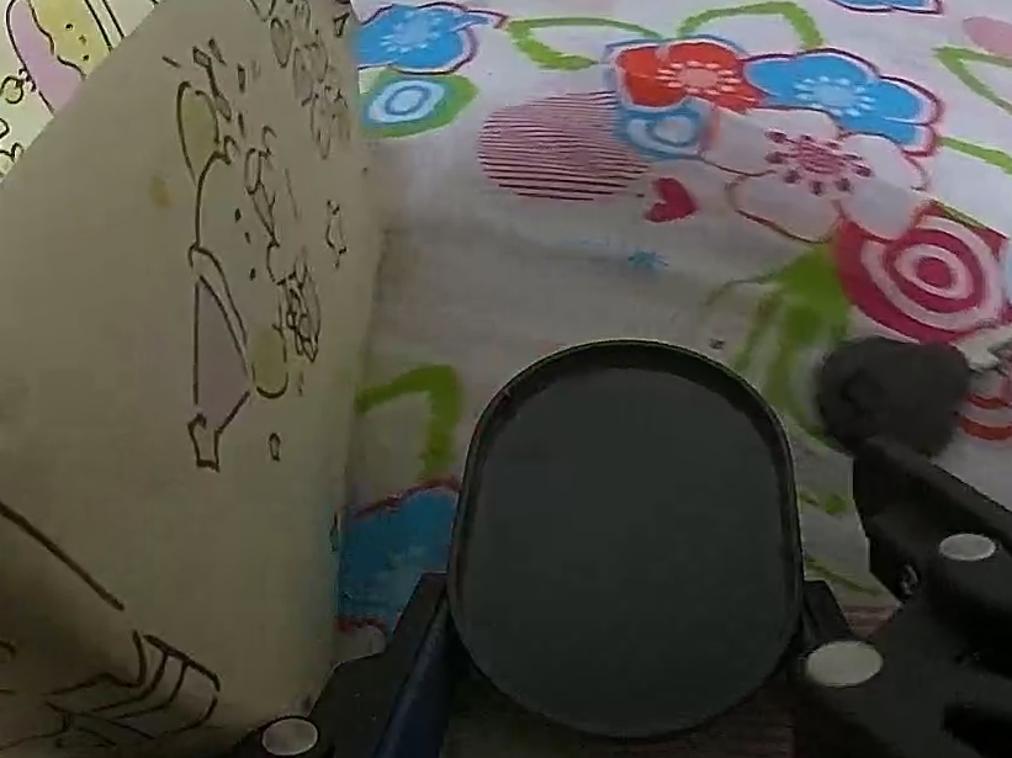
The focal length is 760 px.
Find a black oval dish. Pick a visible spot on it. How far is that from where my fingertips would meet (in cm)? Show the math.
Where the fingertips would meet: pixel (614, 596), depth ≈ 13.1 cm
Black oval dish: pixel (625, 540), depth ≈ 11.9 cm
Forward = object depth - fingertip depth = 11.9 - 13.1 = -1.2 cm
Right of the fingertips ≈ 0.2 cm
Down from the fingertips ≈ -1.2 cm
Distance = √(forward² + right² + down²) = √((-1.2)² + 0.2² + (-1.2)²) = 1.7 cm
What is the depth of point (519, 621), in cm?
10.9
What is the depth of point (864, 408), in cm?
15.1
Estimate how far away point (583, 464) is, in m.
0.13
